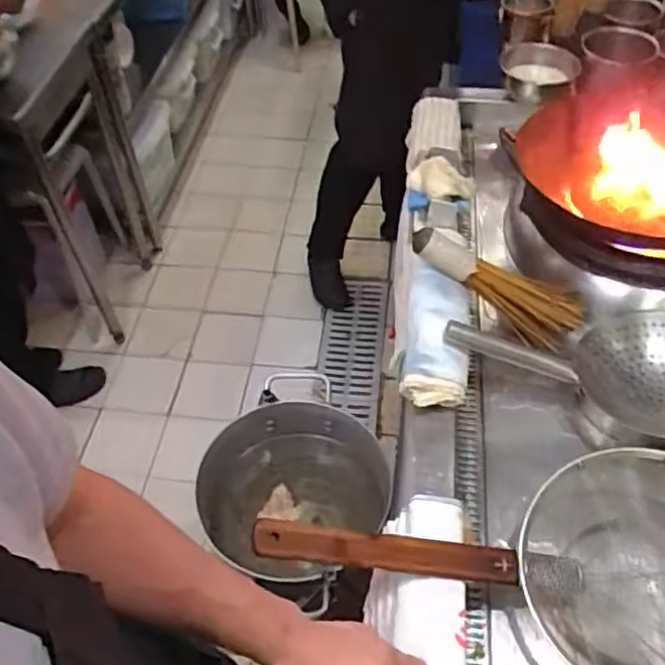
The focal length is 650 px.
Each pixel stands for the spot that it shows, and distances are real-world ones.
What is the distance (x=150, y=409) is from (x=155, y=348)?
0.239 metres

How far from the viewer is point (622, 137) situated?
1.224m

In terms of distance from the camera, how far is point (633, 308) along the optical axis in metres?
1.065

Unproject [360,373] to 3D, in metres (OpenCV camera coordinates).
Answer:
(0.080, 0.118, 1.893)

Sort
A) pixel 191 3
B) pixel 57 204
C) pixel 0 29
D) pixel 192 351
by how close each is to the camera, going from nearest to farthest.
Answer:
pixel 0 29
pixel 57 204
pixel 192 351
pixel 191 3

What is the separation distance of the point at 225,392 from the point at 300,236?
2.210ft

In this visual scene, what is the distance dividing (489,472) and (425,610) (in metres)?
0.278

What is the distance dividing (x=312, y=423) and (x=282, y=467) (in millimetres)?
93

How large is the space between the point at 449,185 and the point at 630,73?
0.530 meters

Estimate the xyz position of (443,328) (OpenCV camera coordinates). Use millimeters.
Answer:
(166, -5, 976)

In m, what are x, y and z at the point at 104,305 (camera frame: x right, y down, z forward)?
(-0.682, -0.080, 1.949)

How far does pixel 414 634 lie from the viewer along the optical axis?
0.721 meters

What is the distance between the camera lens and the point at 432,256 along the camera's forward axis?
1036 millimetres

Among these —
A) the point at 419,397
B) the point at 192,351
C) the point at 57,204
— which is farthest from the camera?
the point at 192,351

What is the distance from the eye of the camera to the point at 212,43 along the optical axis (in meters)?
2.488

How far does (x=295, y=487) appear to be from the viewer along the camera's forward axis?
3.639ft

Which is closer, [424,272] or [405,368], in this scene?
[405,368]

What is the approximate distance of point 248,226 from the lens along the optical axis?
236.5 cm

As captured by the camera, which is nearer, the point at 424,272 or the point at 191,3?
the point at 424,272

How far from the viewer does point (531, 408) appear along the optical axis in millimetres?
1007

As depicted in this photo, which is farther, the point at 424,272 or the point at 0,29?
the point at 0,29

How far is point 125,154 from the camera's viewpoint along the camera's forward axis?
194.1cm

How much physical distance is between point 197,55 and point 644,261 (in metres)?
1.898
